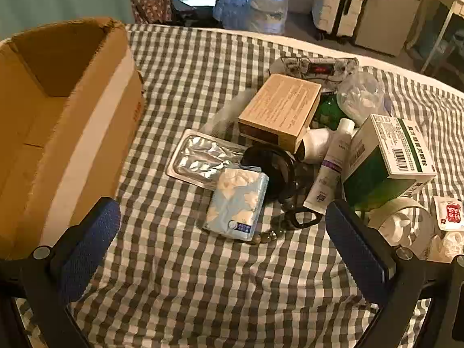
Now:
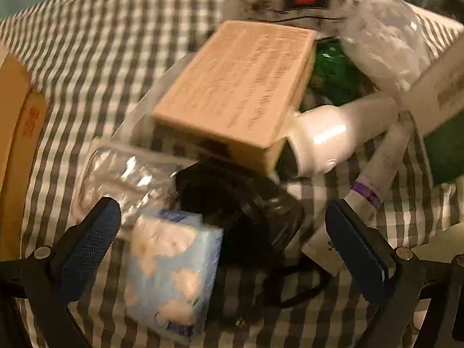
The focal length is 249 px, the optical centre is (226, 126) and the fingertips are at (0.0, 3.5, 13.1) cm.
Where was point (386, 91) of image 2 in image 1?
[358, 126]
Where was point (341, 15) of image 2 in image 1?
[340, 80]
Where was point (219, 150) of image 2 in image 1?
[271, 140]
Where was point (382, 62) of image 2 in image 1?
[355, 113]
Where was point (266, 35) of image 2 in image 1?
[295, 85]
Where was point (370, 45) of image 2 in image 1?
[351, 101]
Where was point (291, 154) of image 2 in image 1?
[302, 149]
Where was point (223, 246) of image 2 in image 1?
[266, 190]
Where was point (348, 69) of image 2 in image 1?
[338, 111]
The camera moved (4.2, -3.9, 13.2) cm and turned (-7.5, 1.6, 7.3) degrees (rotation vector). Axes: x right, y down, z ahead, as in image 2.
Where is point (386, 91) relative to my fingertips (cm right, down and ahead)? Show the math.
Match in image 1: (358, 126)
Lens distortion: large, but it mostly cancels out here
Without the rotation = (358, 126) rotated by (7.5, -1.6, -7.3) degrees = (348, 77)
Parallax in x = 348 - 386 = -38 px
Pixels from centre = 348 - 226 = 122 px
Depth = (focal length · move right - pixels from centre · move ahead) / parallax = (249 · 4.2 - 122 · 13.2) / (-38) = (1045.8 - 1610.4) / (-38) = -564.6 / (-38) = 14.9 cm
Right of the camera ≈ 11.4 cm
Down from the camera ≈ -2.5 cm
From the fingertips = (right, down, depth) - fingertips = (11.4, -2.5, 14.9) - (0.0, 3.5, 13.1) = (11.4, -6.0, 1.8) cm
If I closed now, would that point be between the fingertips? no
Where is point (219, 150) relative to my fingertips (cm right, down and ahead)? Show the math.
Match in image 1: (271, 140)
Lens distortion: small
Without the rotation = (271, 140) rotated by (7.5, -1.6, -7.3) degrees = (263, 102)
Parallax in y = 102 - 150 = -48 px
Pixels from centre = 102 - 126 = -24 px
Depth = (focal length · move down - pixels from centre · move ahead) / parallax = (249 · (-3.9) - (-24) · 13.2) / (-48) = (-971.1 - (-316.8)) / (-48) = -654.3 / (-48) = 13.6 cm
Right of the camera = (x - centre x) · depth / focal length = (219 - 226) · 13.6 / 249 = -0.4 cm
Down from the camera = (y - centre y) · depth / focal length = (150 - 126) · 13.6 / 249 = 1.3 cm
From the fingertips = (right, down, depth) - fingertips = (-0.4, 1.3, 13.6) - (0.0, 3.5, 13.1) = (-0.4, -2.2, 0.5) cm
If I closed now, would that point be between the fingertips? no
